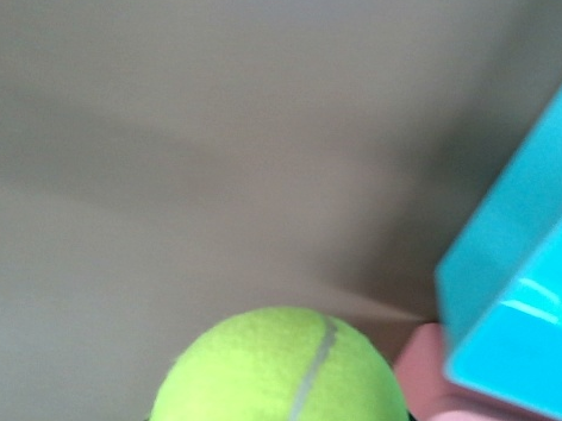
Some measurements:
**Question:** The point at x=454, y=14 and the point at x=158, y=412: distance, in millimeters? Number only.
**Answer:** 262

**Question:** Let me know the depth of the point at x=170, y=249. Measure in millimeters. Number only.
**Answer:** 364

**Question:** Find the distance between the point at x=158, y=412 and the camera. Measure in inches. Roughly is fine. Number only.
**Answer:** 4

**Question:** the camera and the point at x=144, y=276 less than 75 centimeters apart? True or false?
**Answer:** True

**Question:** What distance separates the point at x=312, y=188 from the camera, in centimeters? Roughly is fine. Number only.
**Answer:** 33

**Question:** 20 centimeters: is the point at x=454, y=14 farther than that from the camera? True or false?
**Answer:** True

